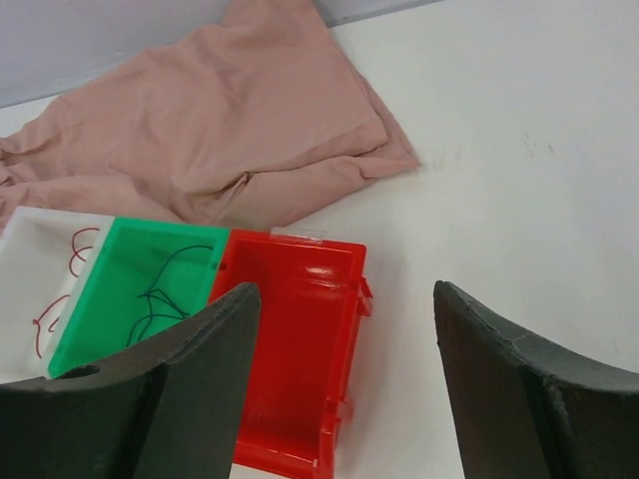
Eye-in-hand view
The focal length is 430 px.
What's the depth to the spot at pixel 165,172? ~507 mm
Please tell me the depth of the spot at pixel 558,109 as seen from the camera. ~433 mm
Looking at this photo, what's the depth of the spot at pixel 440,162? ~441 mm
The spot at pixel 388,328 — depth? ~384 mm
